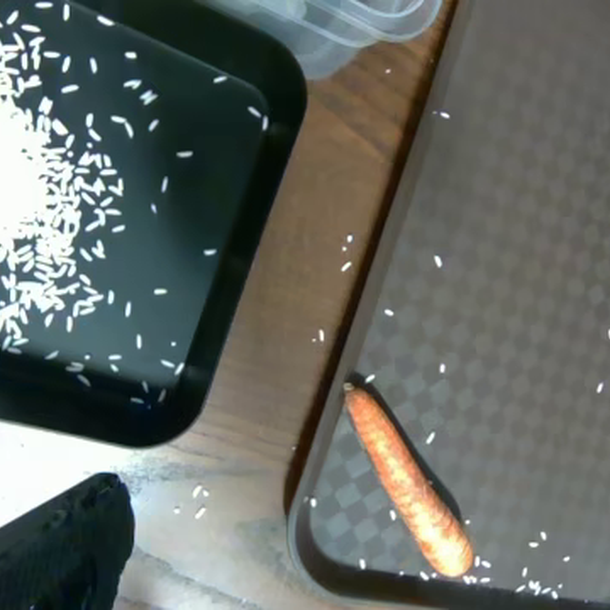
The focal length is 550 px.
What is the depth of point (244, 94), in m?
0.271
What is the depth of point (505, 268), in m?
0.332
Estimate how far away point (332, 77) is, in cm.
29.0
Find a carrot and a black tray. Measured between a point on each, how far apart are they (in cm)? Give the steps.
Carrot: at (429, 519), depth ≈ 29.9 cm
Black tray: at (200, 44), depth ≈ 25.3 cm
Offset across the image ≈ 26.2 cm
Depth offset = 29.9 − 25.3 = 4.6 cm
Total distance = √(offset across the image² + depth offset²) = √(26.2² + 4.6²) = 26.6 cm
